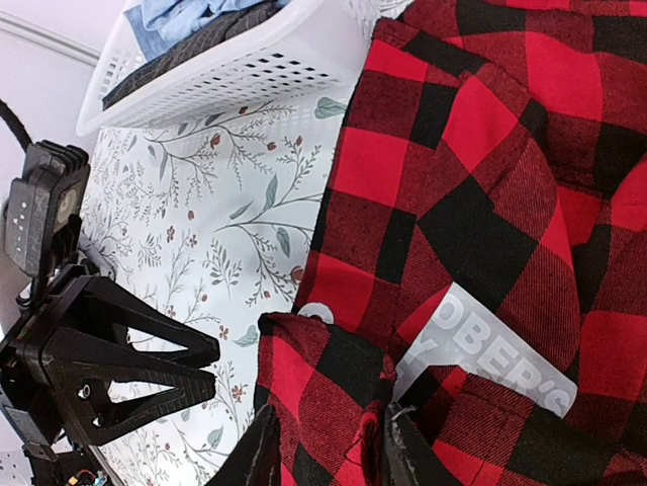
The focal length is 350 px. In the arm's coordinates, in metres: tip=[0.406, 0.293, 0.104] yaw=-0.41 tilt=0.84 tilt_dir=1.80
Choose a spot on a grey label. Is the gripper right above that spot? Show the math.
Grey label: pixel (486, 354)
Going straight down, the gripper lands at: (400, 382)
Offset right in the picture ≈ 0.037 m
Offset up in the picture ≈ 0.011 m
Picture right, in the arm's axes = (cos(yaw), sin(yaw)) = (cos(-0.41), sin(-0.41)) = (0.917, -0.399)
Picture up, in the arm's axes = (-sin(yaw), cos(yaw)) = (0.399, 0.917)
Move = offset right × picture right + offset up × picture up = 0.037 × (0.917, -0.399) + 0.011 × (0.399, 0.917) = (0.038, -0.005) m
New position = tip + move = (0.406, 0.293) + (0.038, -0.005) = (0.444, 0.288) m
Length of the move = √(0.038² + (-0.005)²) = 0.038 m
Lined up (within 0.02 m)? 0.038 ≥ 0.02, so no
